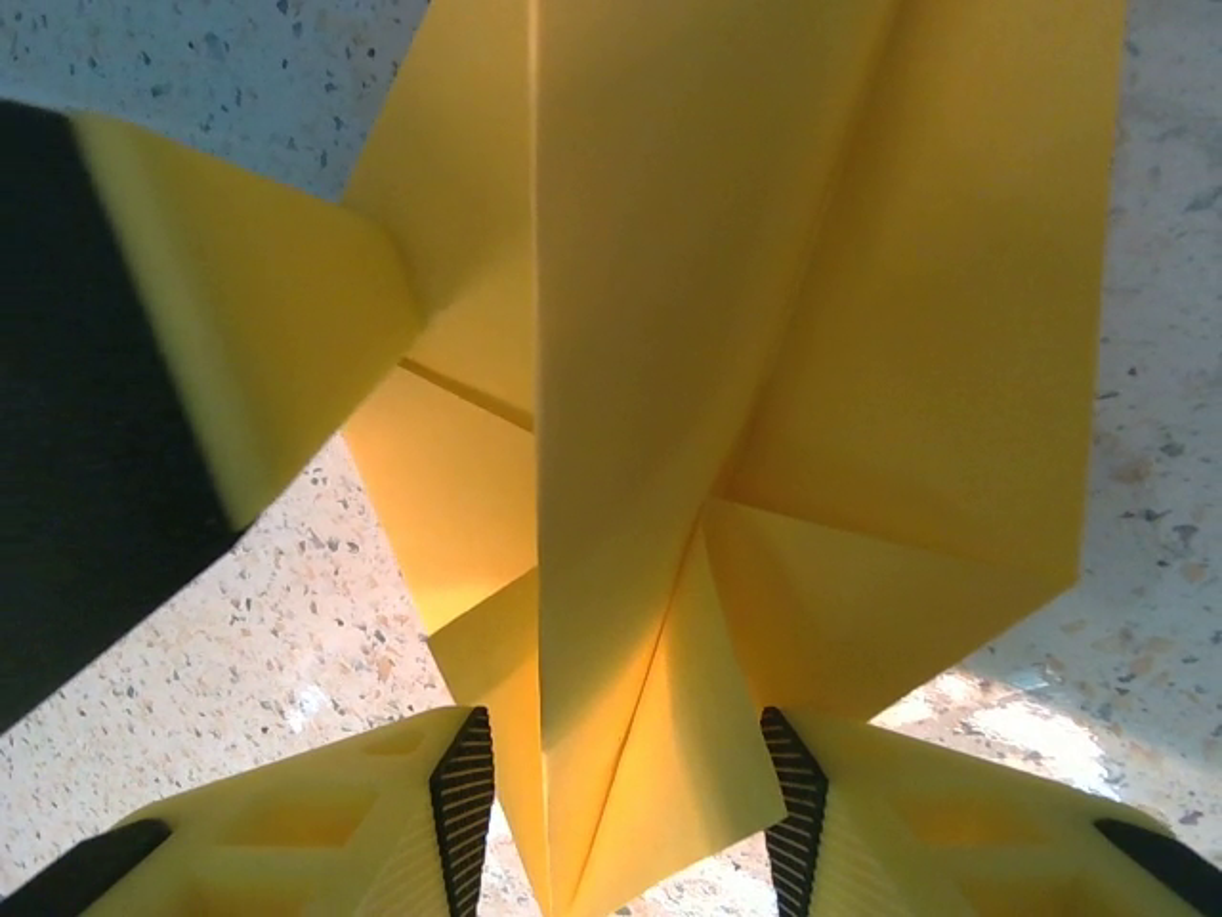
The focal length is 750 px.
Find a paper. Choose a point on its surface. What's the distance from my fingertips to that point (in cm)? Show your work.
Where the fingertips would meet: at (624, 743), depth: about 9.3 cm
Paper: at (757, 344), depth: about 10.0 cm
Forward = object depth - fingertip depth = 10.0 - 9.3 = 0.7 cm
Right of the fingertips: about 1.8 cm
Down from the fingertips: about -5.1 cm
Distance = sqrt(forward^2 + right^2 + down^2) = sqrt(0.7^2 + 1.8^2 + (-5.1)^2) = 5.5 cm
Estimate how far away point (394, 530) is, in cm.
13.8
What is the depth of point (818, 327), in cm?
10.0
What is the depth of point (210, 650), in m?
0.171
